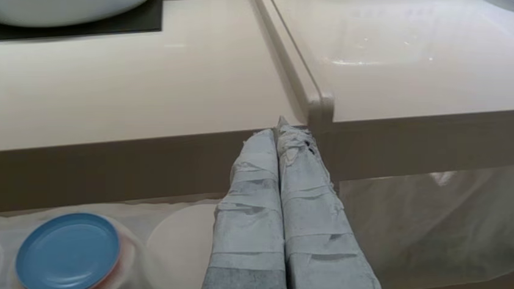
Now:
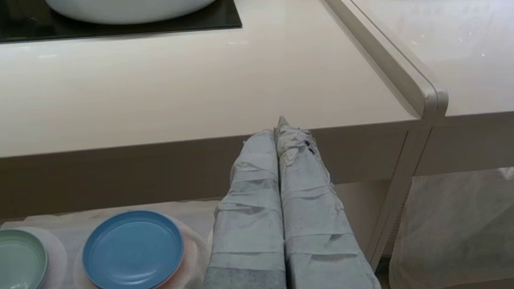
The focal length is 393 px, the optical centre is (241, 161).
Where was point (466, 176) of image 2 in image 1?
[397, 182]
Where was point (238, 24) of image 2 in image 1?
[159, 27]
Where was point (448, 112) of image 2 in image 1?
[338, 118]
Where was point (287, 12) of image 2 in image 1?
[213, 15]
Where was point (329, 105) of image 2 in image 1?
[219, 109]
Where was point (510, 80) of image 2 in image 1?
[415, 85]
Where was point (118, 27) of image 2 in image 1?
[38, 30]
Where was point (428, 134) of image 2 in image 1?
[319, 139]
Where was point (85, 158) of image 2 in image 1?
out of view
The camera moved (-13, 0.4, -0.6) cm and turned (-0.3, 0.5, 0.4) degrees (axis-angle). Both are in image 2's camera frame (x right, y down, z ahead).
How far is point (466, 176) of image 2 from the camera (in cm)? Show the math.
Same point in image 1: (397, 182)
Lens distortion: small
Corrected for the turn = (397, 182) rotated by (0.3, -0.5, -0.4) degrees = (393, 179)
Parallax in x = 393 - 466 = -73 px
Pixels from centre = 393 - 241 = 152 px
Depth = (focal length * move right - pixels from centre * move ahead) / parallax = (393 * (-13) - 152 * (-0.6)) / (-73) = (-5109 - (-91.2)) / (-73) = -5017.8 / (-73) = 68.7 cm
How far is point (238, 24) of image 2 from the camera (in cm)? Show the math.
Same point in image 1: (159, 27)
Lens distortion: small
Corrected for the turn = (159, 27) rotated by (0.3, -0.5, -0.4) degrees = (154, 25)
Parallax in x = 154 - 238 = -84 px
Pixels from centre = 154 - 241 = -87 px
Depth = (focal length * move right - pixels from centre * move ahead) / parallax = (393 * (-13) - (-87) * (-0.6)) / (-84) = (-5109 - 52.2) / (-84) = -5161.2 / (-84) = 61.4 cm
